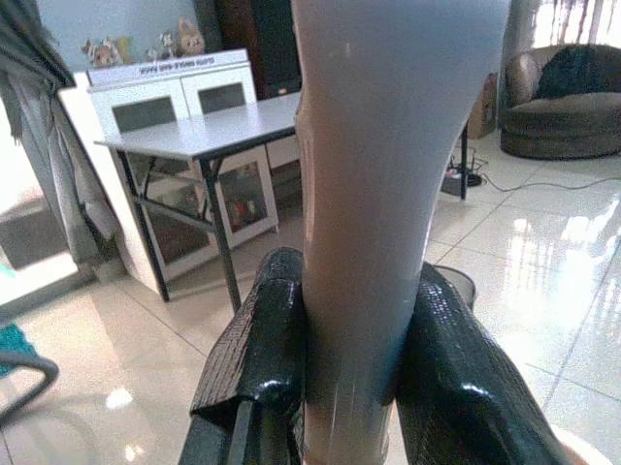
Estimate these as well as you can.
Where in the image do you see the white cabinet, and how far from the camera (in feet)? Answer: column 184, row 83, 5 ft
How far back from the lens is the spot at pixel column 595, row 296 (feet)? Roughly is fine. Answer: Its depth is about 4 ft.
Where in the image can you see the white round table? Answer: I can't spot any white round table.
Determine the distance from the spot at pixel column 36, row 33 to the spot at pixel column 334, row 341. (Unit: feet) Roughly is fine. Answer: I get 5 ft.
